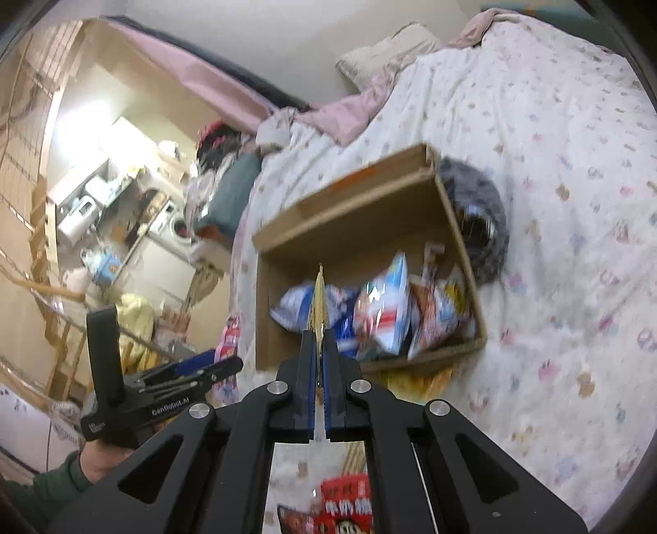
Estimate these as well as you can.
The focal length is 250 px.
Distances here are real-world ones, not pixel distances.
The estimated distance from the point at column 351, row 160 to the point at column 358, row 232 is 360 millimeters.
The distance separating the point at column 295, row 253 and the point at column 470, row 276 is roughly 257 millimeters.
Seen from the camera, the point at column 197, row 280 lies at a depth of 2594 millimeters.
The segment joining the point at column 403, row 330 and the point at column 197, row 280 has a length of 2765 millimeters.
Between the point at column 470, row 276 and the point at column 403, row 330, the one lying at greater depth is the point at column 403, row 330.
